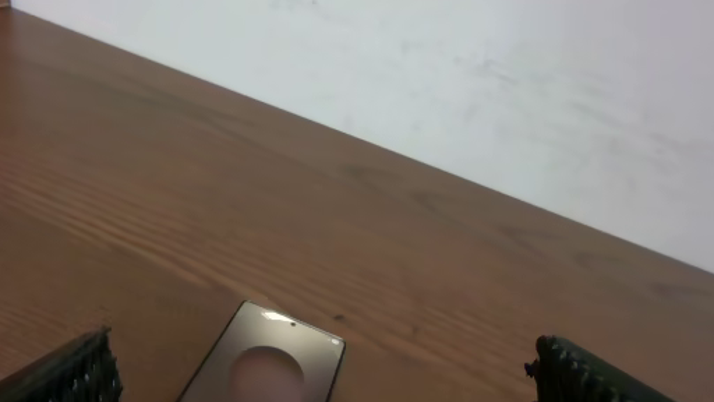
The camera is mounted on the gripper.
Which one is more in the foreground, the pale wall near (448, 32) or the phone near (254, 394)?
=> phone
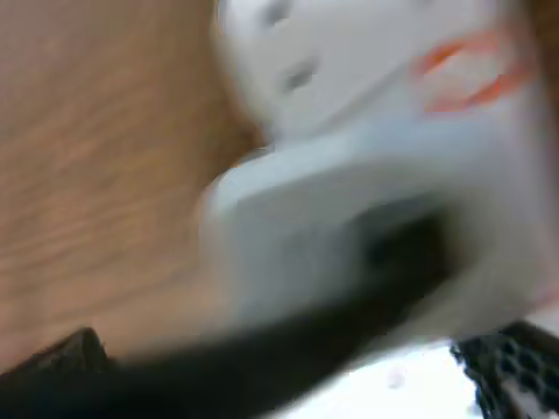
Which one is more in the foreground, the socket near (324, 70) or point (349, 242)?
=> point (349, 242)
